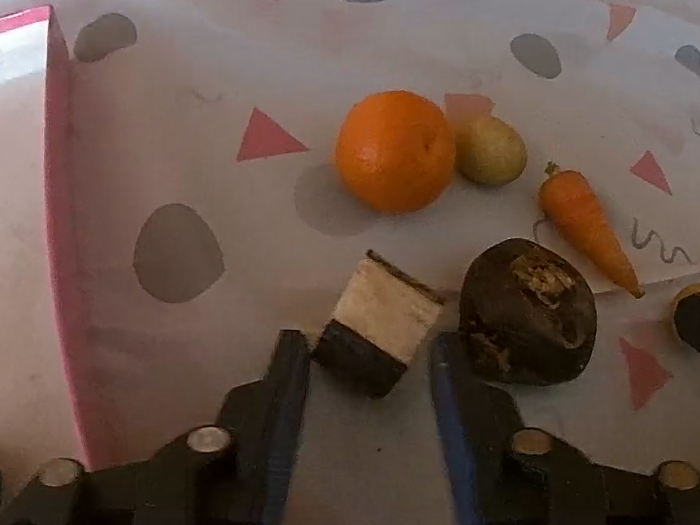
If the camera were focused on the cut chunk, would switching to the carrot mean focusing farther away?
yes

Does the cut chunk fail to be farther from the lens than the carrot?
yes

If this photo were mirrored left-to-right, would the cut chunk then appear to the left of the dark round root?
no

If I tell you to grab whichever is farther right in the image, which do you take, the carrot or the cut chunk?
the carrot

